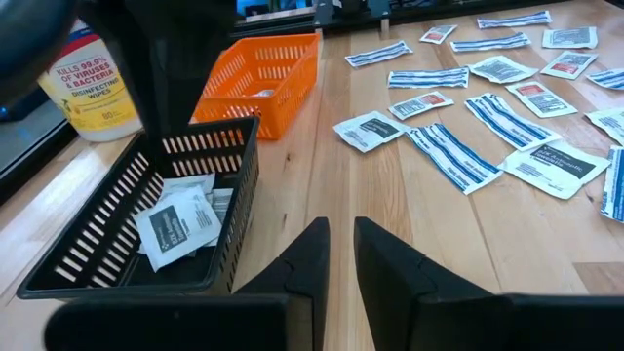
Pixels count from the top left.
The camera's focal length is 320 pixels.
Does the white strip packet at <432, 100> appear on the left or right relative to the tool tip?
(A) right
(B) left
(A) right
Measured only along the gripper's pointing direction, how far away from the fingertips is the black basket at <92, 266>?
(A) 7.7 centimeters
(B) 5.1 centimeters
(A) 7.7 centimeters
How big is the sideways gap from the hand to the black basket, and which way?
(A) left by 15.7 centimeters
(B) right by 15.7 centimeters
(A) left by 15.7 centimeters
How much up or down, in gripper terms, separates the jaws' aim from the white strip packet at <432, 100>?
Up by 1.9 centimeters
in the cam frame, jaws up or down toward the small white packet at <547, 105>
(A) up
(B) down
(A) up
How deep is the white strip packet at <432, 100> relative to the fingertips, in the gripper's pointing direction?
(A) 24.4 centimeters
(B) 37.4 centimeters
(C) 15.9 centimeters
(A) 24.4 centimeters
